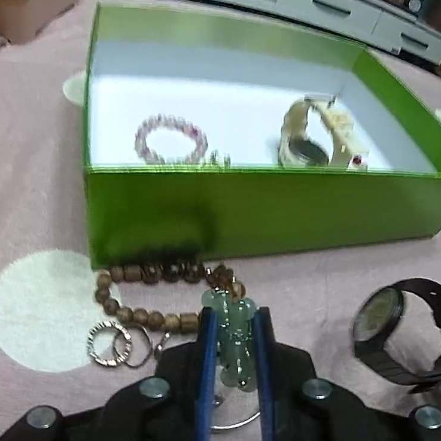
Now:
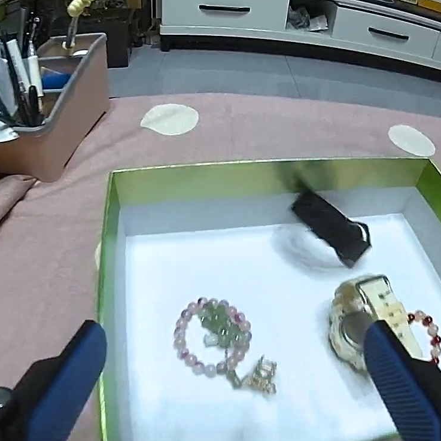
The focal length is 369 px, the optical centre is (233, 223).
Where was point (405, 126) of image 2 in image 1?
hidden
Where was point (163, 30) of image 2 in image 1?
out of view
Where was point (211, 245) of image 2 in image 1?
[171, 86]
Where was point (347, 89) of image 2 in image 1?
hidden
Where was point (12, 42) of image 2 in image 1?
out of view
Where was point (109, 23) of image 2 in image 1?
out of view
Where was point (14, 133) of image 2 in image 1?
out of view
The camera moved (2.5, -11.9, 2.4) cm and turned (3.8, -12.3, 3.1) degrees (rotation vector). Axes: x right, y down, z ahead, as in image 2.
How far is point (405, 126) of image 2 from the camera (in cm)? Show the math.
Match in image 1: hidden, so can't triangulate
Depth by eye ≈ 47.7 cm
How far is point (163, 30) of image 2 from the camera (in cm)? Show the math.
Match in image 1: out of view, so can't triangulate
Depth by eye ≈ 156.6 cm
